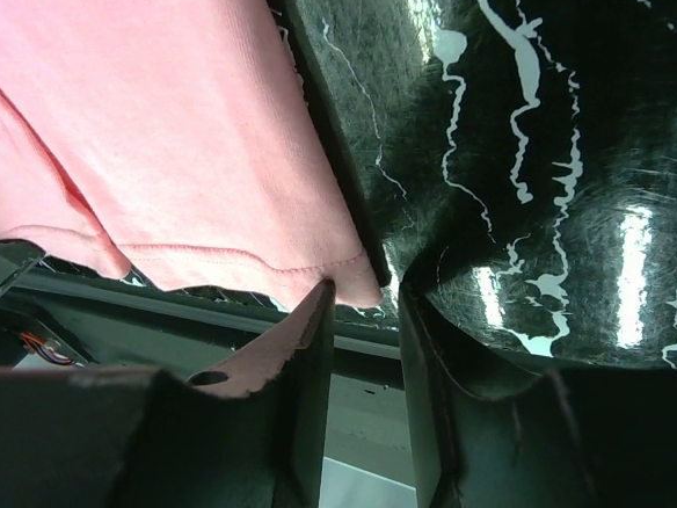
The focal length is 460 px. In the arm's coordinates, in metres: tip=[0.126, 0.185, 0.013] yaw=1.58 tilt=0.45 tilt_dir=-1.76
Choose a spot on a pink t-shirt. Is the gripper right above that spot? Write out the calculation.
Pink t-shirt: at (169, 125)
Going straight down, the gripper lands at: (365, 293)
Error right in the image: about -0.062 m
Error up in the image: about 0.048 m
Image right, in the arm's axes = (cos(yaw), sin(yaw)) = (cos(1.58), sin(1.58)) = (-0.009, 1.000)
Image up, in the arm's axes = (-sin(yaw), cos(yaw)) = (-1.000, -0.009)
Move = error right * image right + error up * image up = -0.062 * (-0.009, 1.000) + 0.048 * (-1.000, -0.009) = (-0.047, -0.062) m
Goal = tip + move = (0.126, 0.185) + (-0.047, -0.062) = (0.079, 0.123) m
Length of the move = sqrt((-0.047)^2 + (-0.062)^2) = 0.078 m
Lined up (within 0.02 m)? 0.078 >= 0.02, so no
